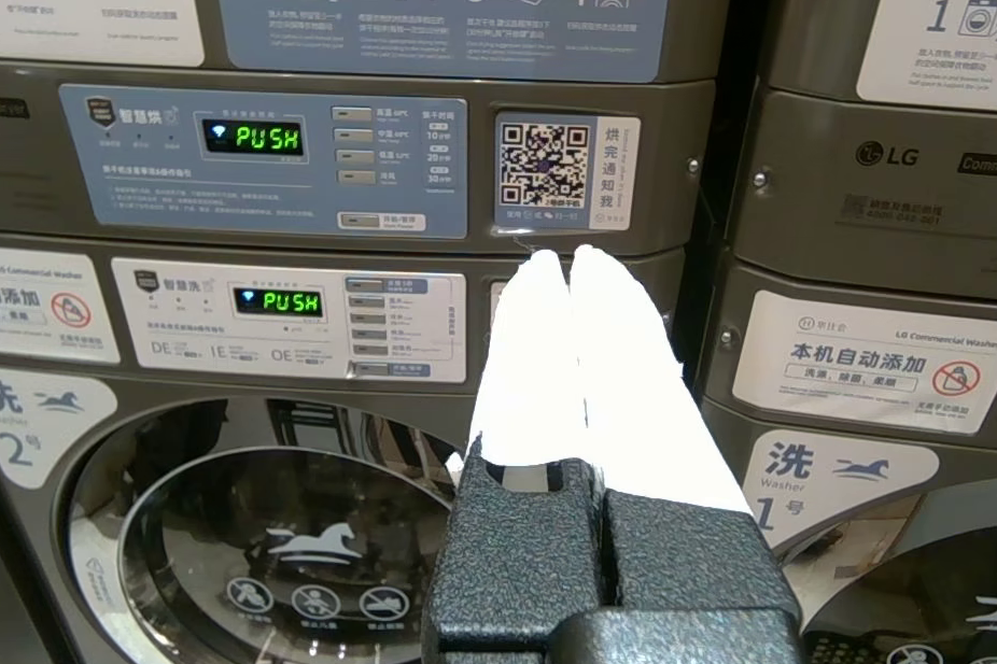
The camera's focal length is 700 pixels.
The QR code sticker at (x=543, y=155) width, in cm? 6.3 centimeters
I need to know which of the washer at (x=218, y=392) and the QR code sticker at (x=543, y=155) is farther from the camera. The washer
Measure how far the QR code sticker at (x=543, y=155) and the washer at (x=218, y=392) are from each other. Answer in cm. 34.6 centimeters
